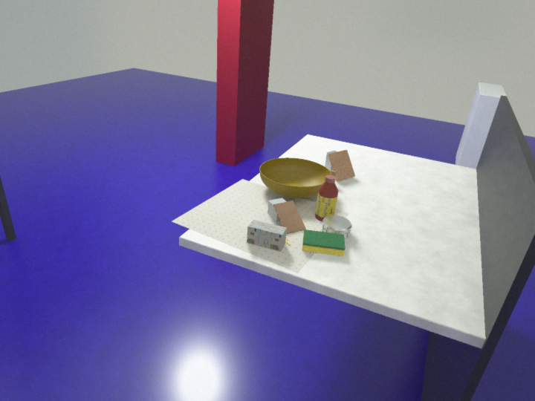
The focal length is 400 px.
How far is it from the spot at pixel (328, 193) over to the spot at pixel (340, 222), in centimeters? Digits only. 9.3
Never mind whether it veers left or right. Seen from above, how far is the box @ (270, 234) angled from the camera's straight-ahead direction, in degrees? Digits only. 73
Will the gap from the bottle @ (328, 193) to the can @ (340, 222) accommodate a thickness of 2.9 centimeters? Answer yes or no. No
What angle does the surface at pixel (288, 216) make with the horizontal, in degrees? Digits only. 32
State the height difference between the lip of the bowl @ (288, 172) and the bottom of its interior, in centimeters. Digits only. 7.1
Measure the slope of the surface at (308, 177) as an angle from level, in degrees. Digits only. 34
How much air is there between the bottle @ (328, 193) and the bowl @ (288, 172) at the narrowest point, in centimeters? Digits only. 4.5
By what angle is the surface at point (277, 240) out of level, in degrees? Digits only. 89
